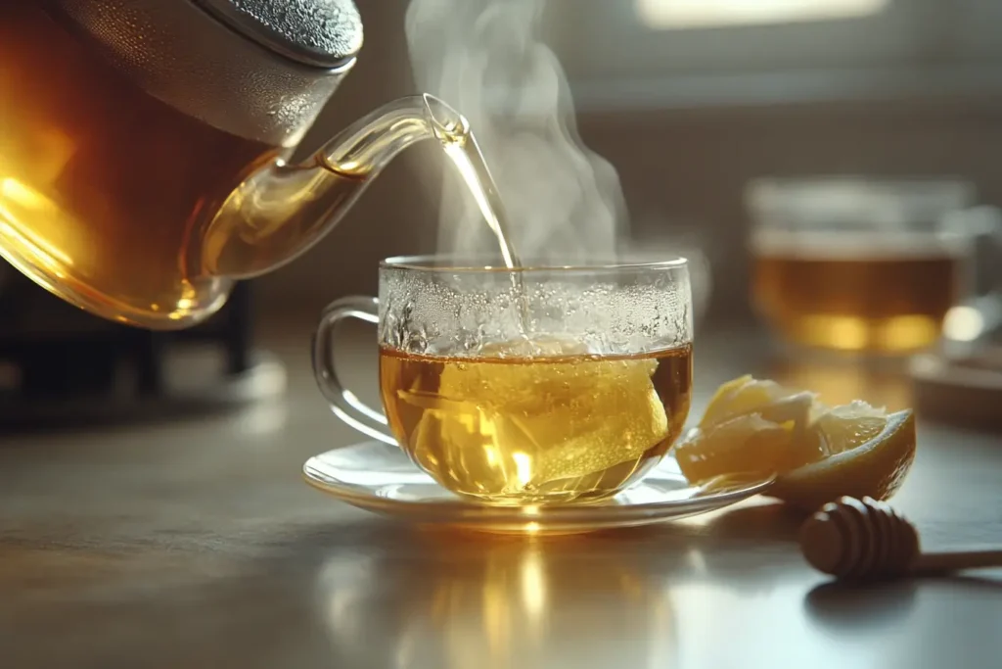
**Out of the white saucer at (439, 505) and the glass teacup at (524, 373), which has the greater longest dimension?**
white saucer

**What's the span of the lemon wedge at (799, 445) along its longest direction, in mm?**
71

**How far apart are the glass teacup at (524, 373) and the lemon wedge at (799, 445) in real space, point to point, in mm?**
99

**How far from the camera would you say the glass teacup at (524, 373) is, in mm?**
602

